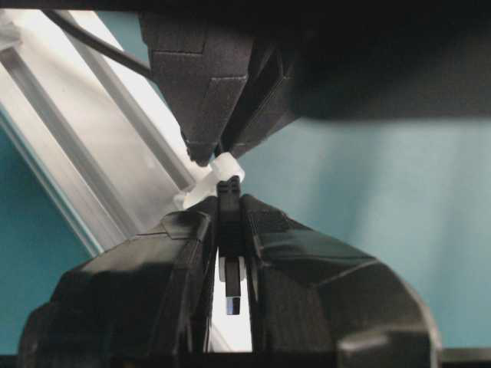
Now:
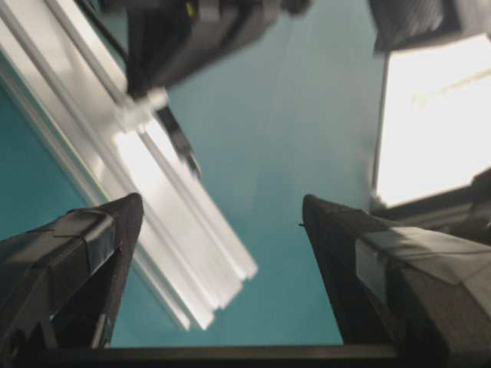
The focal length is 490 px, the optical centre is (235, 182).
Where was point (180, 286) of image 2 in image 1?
out of view
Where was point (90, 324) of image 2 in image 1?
on the gripper
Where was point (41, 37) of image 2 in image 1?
[242, 342]
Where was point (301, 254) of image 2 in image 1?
out of view
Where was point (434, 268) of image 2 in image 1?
on the gripper
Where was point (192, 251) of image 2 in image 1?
out of view
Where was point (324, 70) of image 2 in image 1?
out of view
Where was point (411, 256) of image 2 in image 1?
on the gripper
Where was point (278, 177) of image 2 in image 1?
out of view
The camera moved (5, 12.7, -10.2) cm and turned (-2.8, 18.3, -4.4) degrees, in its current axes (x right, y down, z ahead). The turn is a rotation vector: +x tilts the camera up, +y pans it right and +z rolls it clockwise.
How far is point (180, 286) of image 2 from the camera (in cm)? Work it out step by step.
In image 1: out of view, so can't triangulate
Estimated depth ≈ 30.3 cm
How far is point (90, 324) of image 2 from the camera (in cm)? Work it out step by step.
In image 1: it moves with the camera, so can't triangulate
Estimated depth ≈ 12.5 cm
